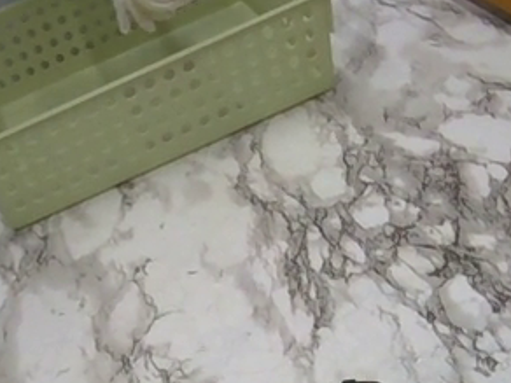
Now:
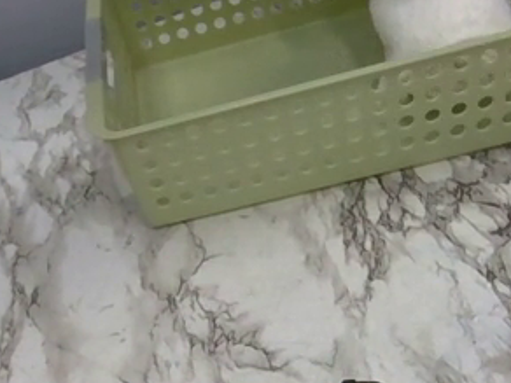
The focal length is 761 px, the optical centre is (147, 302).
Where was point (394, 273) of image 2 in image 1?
[339, 320]
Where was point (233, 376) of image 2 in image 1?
out of view
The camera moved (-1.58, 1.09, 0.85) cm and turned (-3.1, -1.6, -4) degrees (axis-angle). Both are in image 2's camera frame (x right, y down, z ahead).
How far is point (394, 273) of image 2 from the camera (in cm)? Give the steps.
Same point in image 1: (339, 320)
Lens distortion: small
Corrected for the turn = (339, 320) rotated by (3.1, 1.6, 4) degrees = (361, 293)
Shift in x = 361 - 394 = -33 px
Pixels from centre = 361 - 147 = 214 px
Depth = (focal length * move right - pixels from centre * move ahead) / shift = (761 * (-1.58) - 214 * 0.85) / (-33) = (-1202.38 - 181.9) / (-33) = -1384.28 / (-33) = 41.9 cm
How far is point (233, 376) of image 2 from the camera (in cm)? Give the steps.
Same point in image 1: out of view, so can't triangulate
Depth ≈ 40.0 cm
